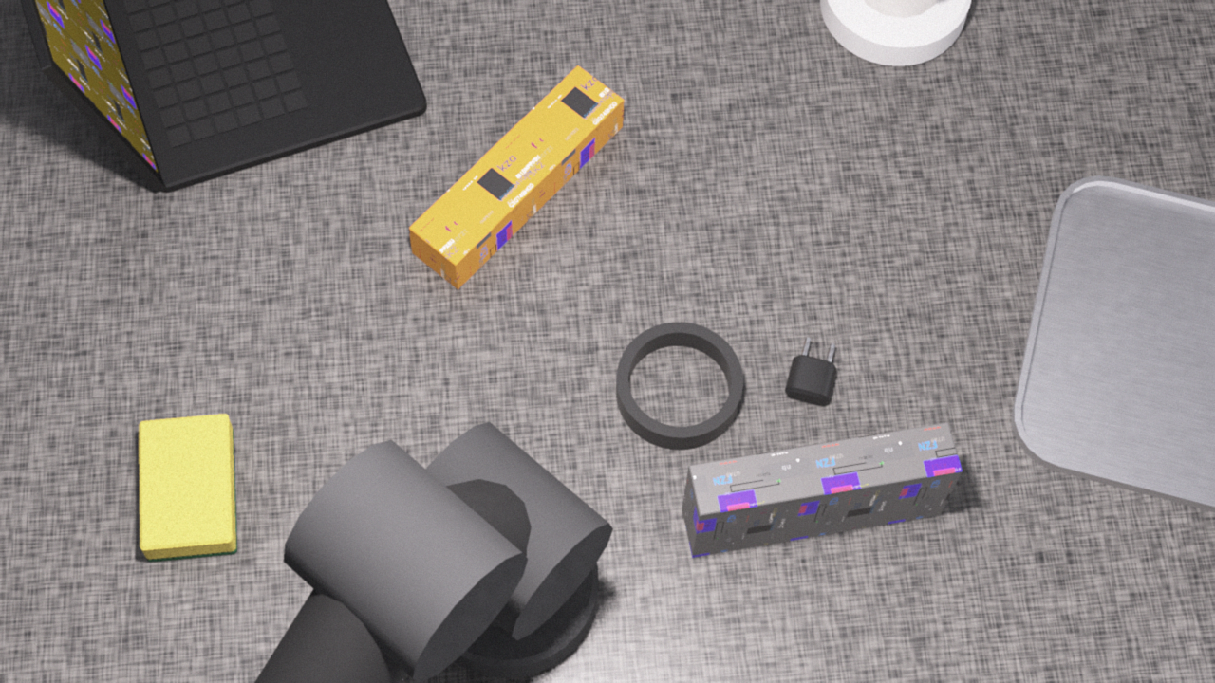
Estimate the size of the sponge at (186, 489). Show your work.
True size ~ 10.3 cm
Edges: (184, 418), (189, 558)
Size in pixels = sqrt((189 - 184)**2 + (558 - 418)**2) = 140 px
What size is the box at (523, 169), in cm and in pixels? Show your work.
True size ~ 19.9 cm
Edges: (427, 265), (606, 87)
Size in pixels = sqrt((606 - 427)**2 + (265 - 87)**2) = 252 px
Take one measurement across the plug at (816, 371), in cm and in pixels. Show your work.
True size ~ 3.4 cm
Edges: (790, 365), (835, 376)
Size in pixels = sqrt((835 - 790)**2 + (376 - 365)**2) = 46 px
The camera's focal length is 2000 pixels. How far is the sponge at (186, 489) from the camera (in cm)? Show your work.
Depth = focal length * true size / size in pixels = 2000 * 10.3 / 140 = 147.1 cm
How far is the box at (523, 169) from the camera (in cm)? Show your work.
Depth = focal length * true size / size in pixels = 2000 * 19.9 / 252 = 157.9 cm
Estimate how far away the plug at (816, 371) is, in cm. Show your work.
Depth = focal length * true size / size in pixels = 2000 * 3.4 / 46 = 147.8 cm
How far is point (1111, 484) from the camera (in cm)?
146.7
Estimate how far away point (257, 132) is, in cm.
156.8
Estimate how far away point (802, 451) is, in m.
1.379
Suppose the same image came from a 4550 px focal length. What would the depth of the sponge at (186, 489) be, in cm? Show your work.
Depth = focal length * true size / size in pixels = 4550 * 10.3 / 140 = 334.8 cm
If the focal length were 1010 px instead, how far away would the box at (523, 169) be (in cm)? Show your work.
Depth = focal length * true size / size in pixels = 1010 * 19.9 / 252 = 79.8 cm
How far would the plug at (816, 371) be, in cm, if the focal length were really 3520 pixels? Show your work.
Depth = focal length * true size / size in pixels = 3520 * 3.4 / 46 = 260.2 cm
